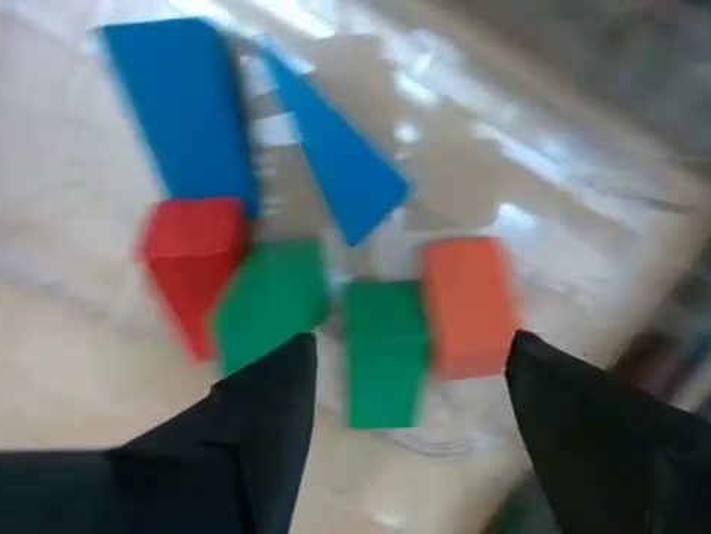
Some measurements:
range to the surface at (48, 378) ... 20.0 cm
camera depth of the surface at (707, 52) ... 13.6 cm
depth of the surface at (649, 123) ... 16.7 cm
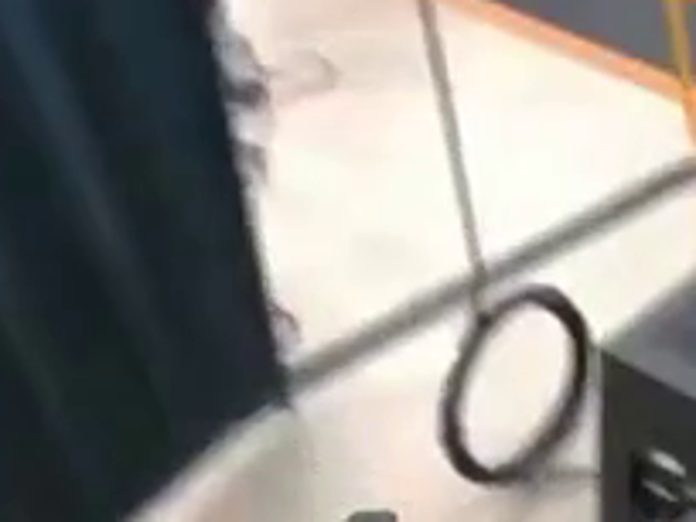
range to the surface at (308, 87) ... 304.5 cm
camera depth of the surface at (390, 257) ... 226.8 cm
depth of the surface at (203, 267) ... 156.3 cm
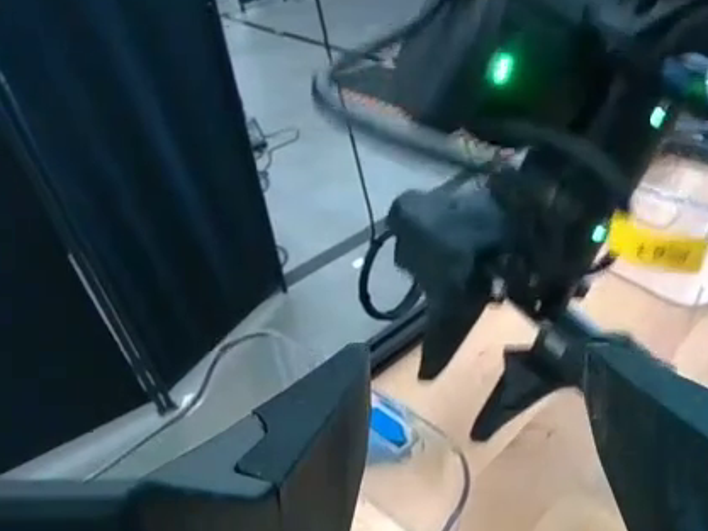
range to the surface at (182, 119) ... 135.9 cm
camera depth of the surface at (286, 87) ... 379.3 cm
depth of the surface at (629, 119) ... 22.4 cm
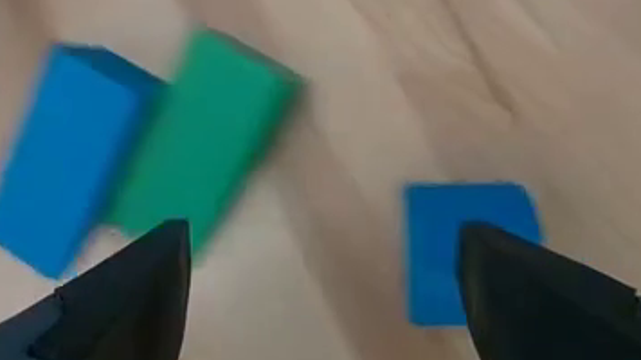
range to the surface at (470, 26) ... 17.6 cm
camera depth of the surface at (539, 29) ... 17.6 cm
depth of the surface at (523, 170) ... 16.9 cm
